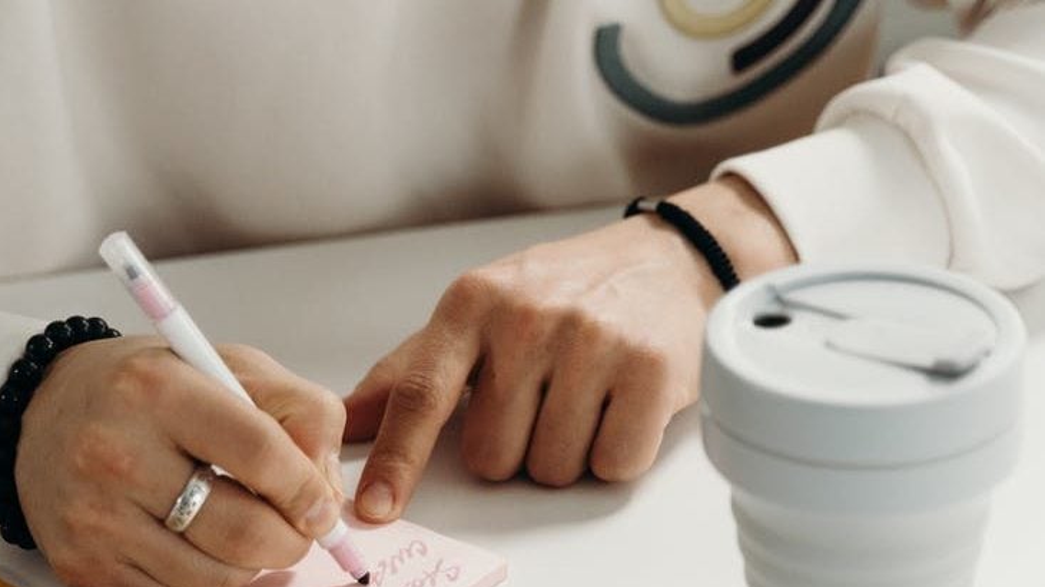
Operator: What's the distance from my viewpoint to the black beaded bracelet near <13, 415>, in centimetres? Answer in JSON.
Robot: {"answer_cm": 81.0}
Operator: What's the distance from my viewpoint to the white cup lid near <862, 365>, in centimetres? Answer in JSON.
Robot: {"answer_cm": 61.1}
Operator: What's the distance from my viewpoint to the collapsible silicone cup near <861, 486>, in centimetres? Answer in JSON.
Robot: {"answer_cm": 60.2}
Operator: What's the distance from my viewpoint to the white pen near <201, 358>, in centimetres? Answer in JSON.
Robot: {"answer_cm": 76.5}
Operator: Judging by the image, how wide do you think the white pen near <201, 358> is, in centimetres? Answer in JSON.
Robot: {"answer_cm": 0.9}
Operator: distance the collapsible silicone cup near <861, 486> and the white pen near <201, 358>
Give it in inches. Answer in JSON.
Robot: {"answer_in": 10.0}
